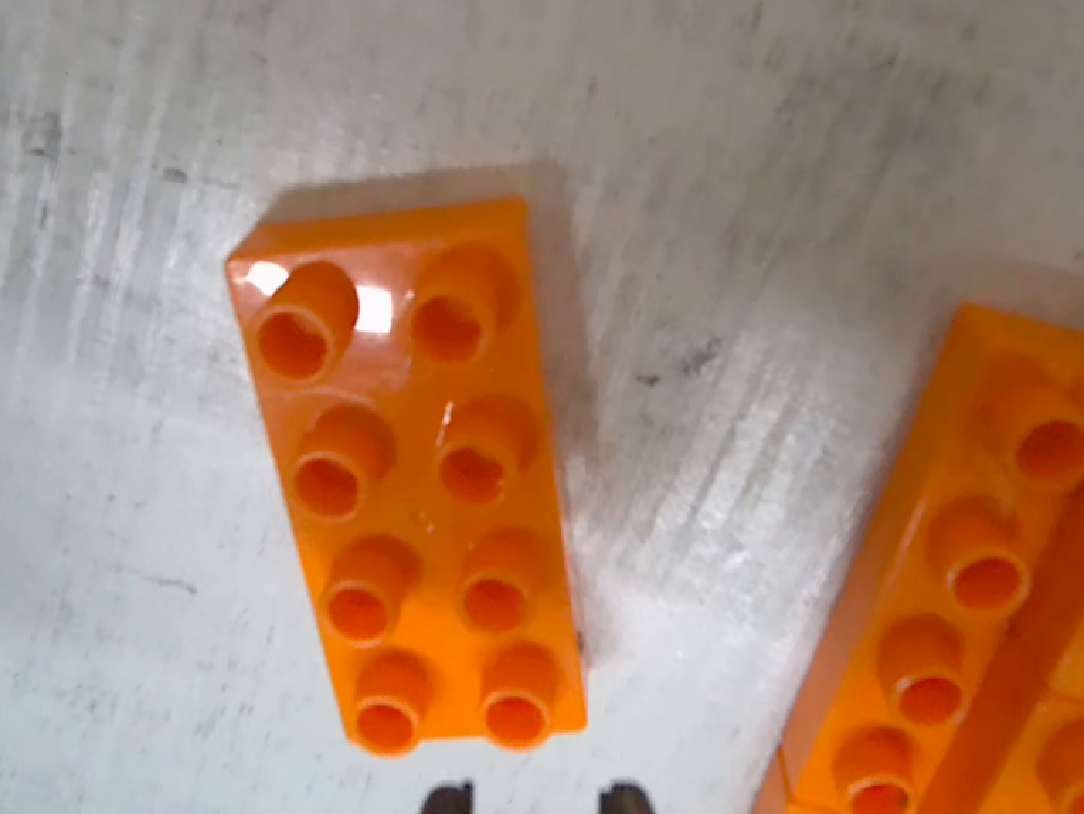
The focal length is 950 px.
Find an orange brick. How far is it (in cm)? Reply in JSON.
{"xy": [388, 307], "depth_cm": 9.9}
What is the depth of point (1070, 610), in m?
0.10
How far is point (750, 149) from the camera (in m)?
0.10
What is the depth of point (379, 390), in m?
0.10
